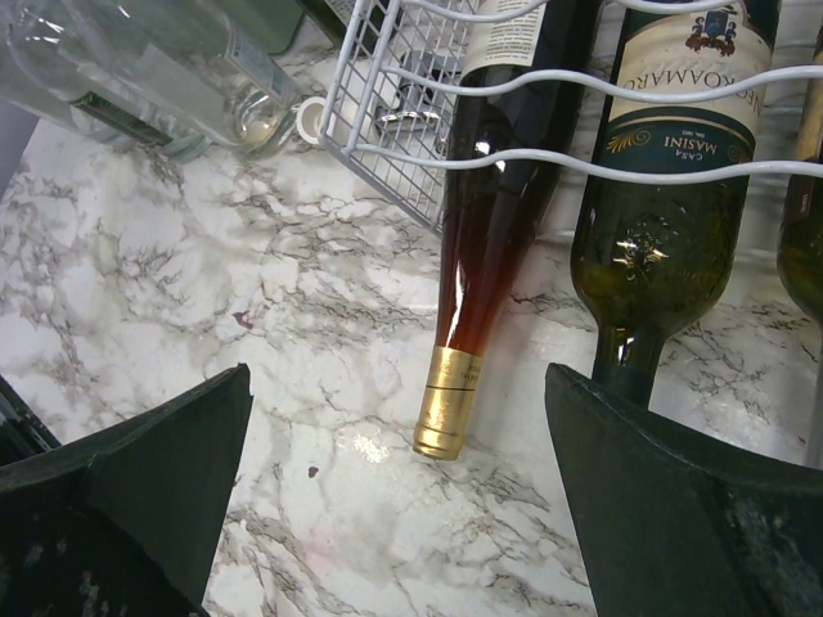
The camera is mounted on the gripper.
Which of the amber wine bottle seen at (495, 202) or the dark green bottle seen at (801, 232) does not have the other one to its left, from the camera's view?
the amber wine bottle
Between the dark green bottle seen at (801, 232) and the gold cap seen at (455, 369), which has the smaller pixel column number, counting from the image's left edge: the dark green bottle seen at (801, 232) or the gold cap seen at (455, 369)?
the gold cap
